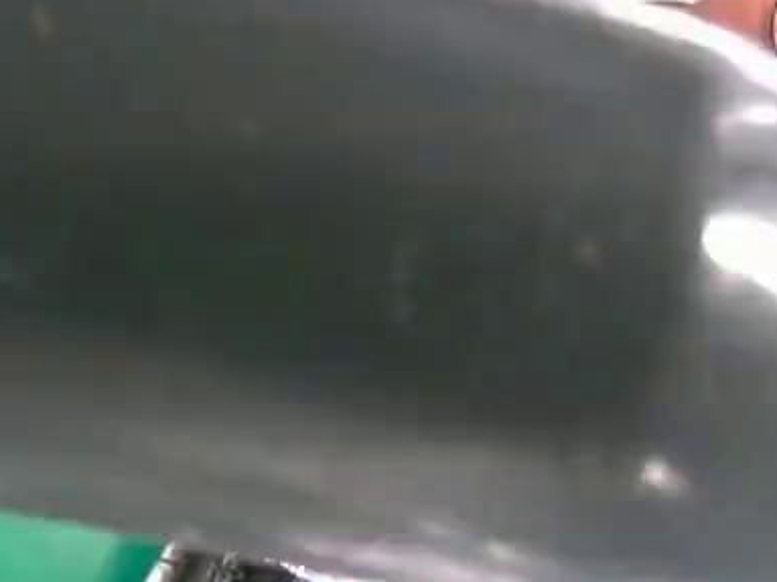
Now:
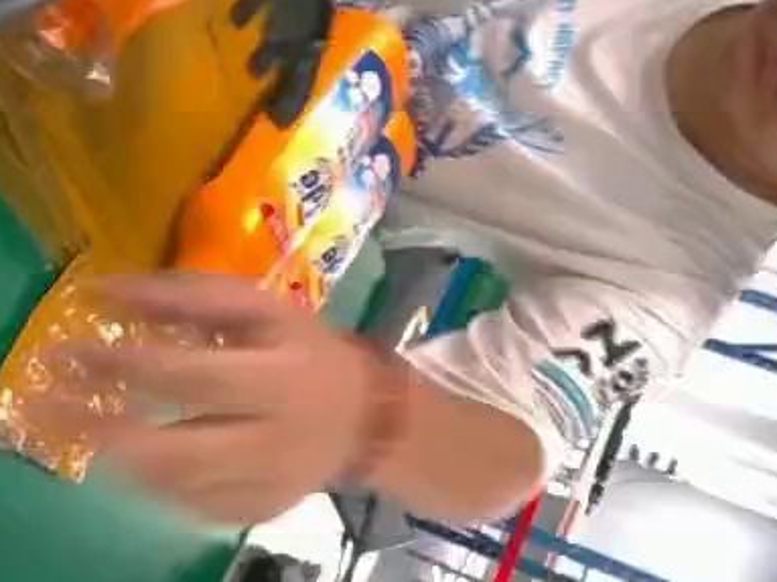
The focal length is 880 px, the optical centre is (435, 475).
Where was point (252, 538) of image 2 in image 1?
hidden
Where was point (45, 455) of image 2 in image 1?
out of view
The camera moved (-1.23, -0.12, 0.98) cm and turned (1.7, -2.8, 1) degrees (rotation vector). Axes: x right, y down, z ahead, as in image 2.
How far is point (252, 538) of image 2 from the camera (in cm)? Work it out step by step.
In image 1: hidden, so can't triangulate
Estimated depth ~ 97.7 cm
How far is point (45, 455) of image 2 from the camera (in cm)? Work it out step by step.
In image 1: out of view, so can't triangulate
Estimated depth ~ 56.5 cm
